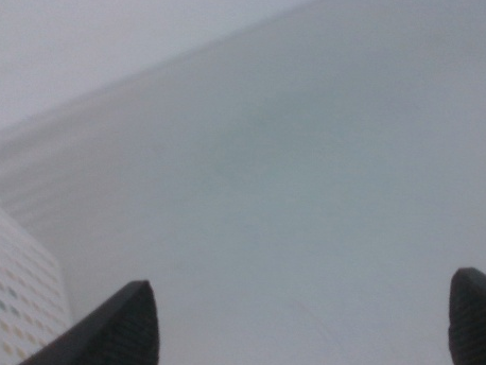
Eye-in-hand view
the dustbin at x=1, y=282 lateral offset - 7.9 inches left
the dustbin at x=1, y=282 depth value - 12.8 inches
